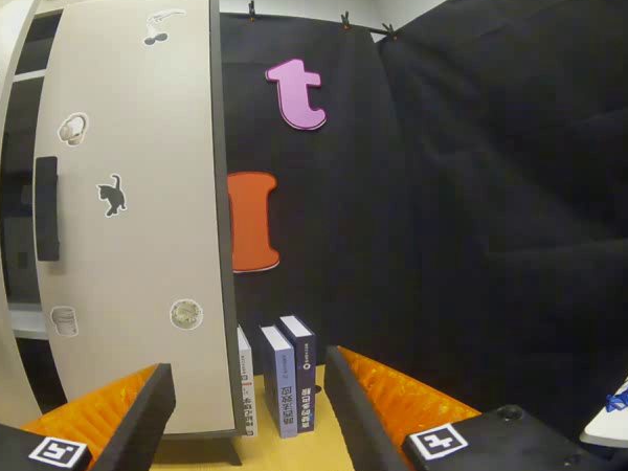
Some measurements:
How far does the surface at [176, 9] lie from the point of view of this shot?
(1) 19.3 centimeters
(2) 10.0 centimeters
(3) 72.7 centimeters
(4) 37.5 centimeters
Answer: 4
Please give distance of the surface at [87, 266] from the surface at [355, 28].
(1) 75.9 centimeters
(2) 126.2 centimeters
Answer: 2
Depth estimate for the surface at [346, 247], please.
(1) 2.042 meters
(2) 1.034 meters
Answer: 2
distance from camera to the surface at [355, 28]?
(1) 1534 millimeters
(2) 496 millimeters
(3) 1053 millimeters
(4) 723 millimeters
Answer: 3
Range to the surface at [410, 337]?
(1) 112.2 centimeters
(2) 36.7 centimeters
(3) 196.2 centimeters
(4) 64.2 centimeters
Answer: 1
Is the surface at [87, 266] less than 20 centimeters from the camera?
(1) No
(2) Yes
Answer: 1
